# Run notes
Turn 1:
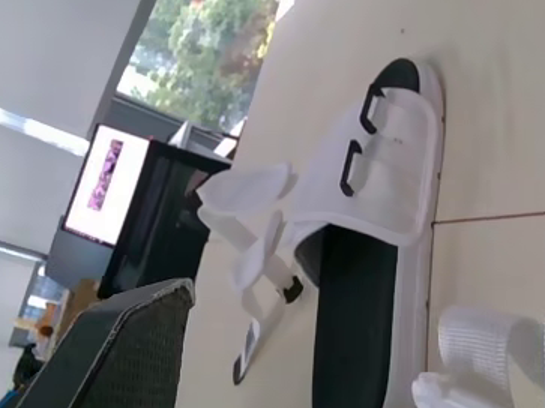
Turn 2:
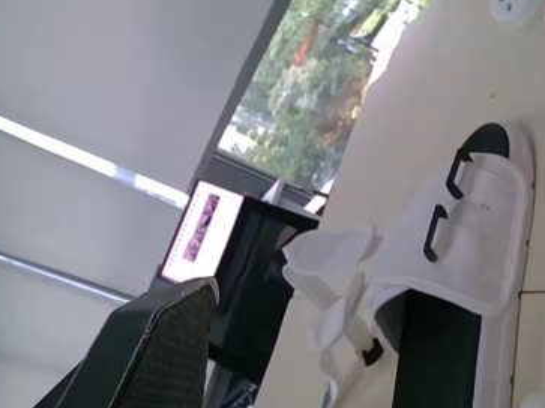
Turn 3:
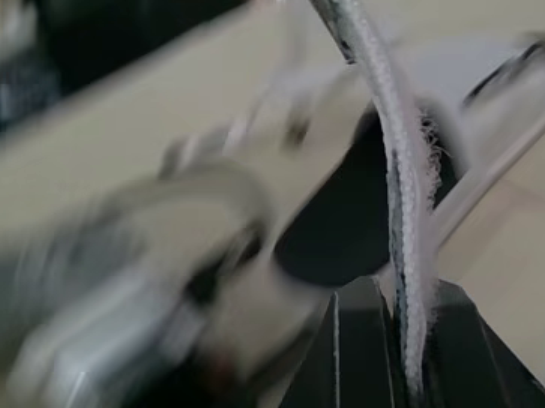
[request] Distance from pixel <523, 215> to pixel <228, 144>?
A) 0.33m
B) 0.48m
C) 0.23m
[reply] C
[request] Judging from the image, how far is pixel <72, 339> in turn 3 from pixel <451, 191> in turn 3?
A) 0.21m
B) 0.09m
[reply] A
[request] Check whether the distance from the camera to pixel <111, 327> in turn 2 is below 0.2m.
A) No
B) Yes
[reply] B
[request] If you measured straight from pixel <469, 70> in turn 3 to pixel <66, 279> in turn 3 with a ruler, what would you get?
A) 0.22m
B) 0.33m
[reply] A
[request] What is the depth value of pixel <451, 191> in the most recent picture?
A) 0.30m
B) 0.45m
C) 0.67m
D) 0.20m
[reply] A
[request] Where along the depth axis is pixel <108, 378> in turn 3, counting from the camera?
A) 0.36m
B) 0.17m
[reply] B
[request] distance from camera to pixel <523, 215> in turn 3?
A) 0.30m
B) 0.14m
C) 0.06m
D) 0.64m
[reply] A
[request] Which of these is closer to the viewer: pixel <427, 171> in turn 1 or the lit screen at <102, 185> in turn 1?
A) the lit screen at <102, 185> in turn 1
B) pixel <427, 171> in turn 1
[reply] B
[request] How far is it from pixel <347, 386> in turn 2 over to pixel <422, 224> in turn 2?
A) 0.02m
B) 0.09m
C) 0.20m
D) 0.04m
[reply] C
